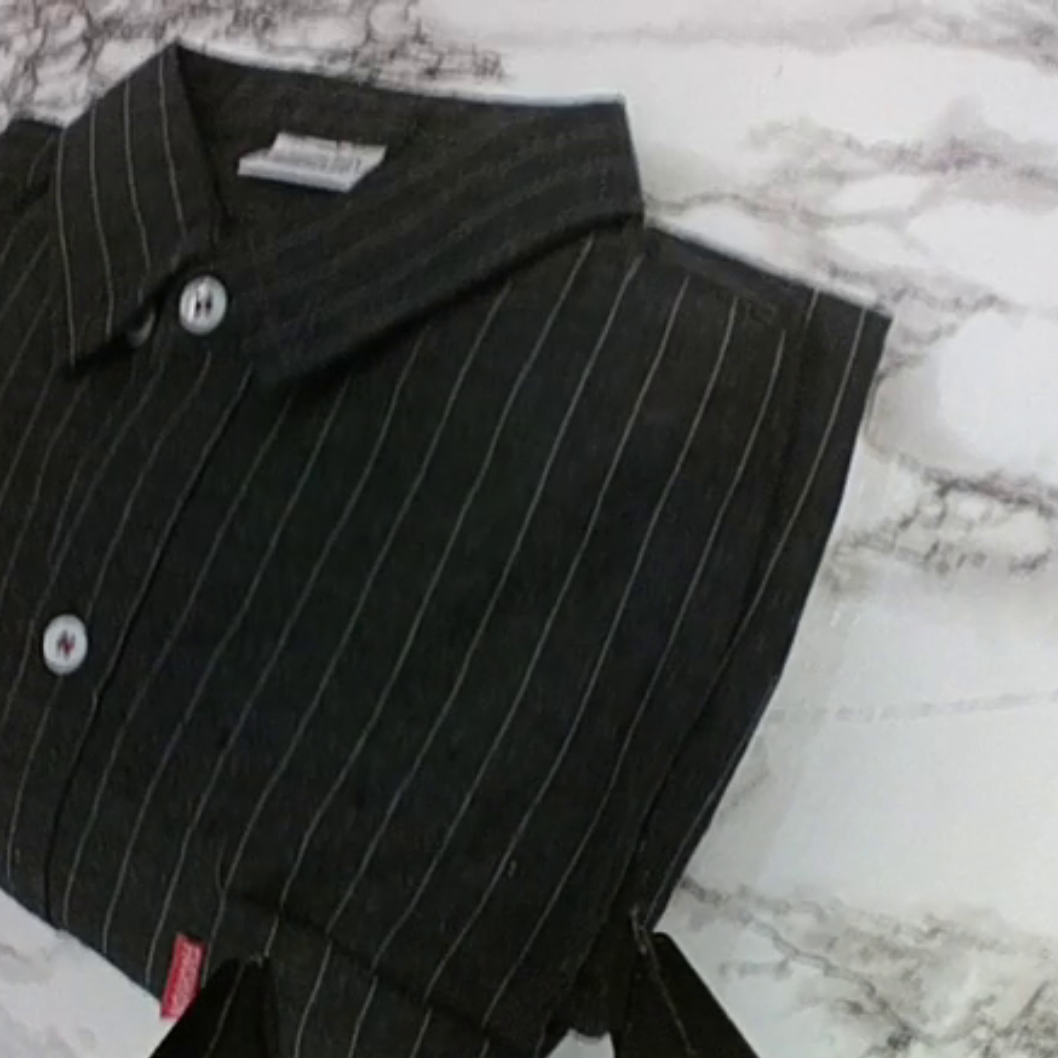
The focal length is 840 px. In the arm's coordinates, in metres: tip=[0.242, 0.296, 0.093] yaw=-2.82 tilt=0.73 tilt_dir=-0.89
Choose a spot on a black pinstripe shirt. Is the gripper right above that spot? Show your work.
Black pinstripe shirt: at (410, 533)
Where the gripper would land: (511, 915)
Error right in the picture ≈ -0.017 m
Error up in the picture ≈ 0.073 m
Picture right, in the arm's axes = (cos(yaw), sin(yaw)) = (cos(-2.82), sin(-2.82)) = (-0.949, -0.316)
Picture up, in the arm's axes = (-sin(yaw), cos(yaw)) = (0.316, -0.949)
Move = error right × picture right + error up × picture up = -0.017 × (-0.949, -0.316) + 0.073 × (0.316, -0.949) = (0.039, -0.064) m
Goal = tip + move = (0.242, 0.296) + (0.039, -0.064) = (0.281, 0.232) m
Distance to move = √(0.039² + (-0.064)²) = 0.075 m
Lined up (within 0.02 m)? 0.075 ≥ 0.02, so no
